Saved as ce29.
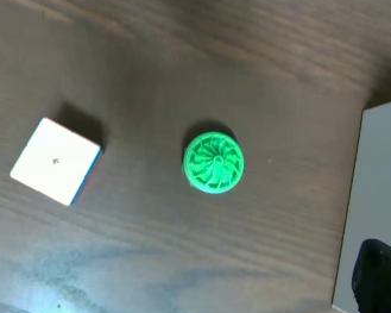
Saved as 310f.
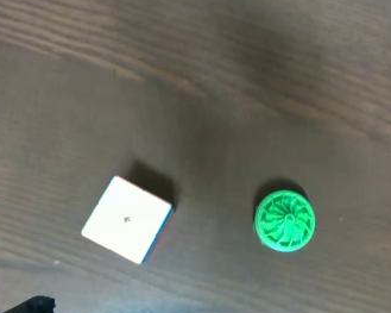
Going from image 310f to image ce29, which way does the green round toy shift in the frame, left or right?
Left
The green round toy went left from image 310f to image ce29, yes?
Yes
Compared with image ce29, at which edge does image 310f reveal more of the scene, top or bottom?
Top
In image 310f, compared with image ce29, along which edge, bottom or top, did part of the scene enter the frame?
Top
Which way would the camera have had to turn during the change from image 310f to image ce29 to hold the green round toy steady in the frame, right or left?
Left
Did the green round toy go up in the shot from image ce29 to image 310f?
No
